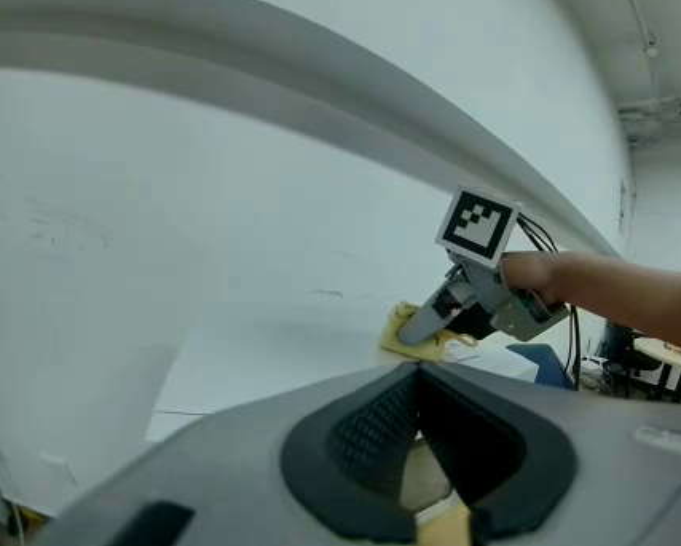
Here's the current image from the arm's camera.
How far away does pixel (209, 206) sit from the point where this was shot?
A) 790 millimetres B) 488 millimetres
B
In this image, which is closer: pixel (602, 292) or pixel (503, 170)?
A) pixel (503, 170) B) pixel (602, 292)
B
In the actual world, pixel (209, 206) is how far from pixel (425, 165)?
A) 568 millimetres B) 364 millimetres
A
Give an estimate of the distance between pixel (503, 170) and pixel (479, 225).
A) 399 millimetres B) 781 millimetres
B
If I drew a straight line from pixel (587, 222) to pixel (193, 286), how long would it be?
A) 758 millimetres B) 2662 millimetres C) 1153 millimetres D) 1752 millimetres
D
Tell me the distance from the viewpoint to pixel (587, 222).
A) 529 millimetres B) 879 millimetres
B
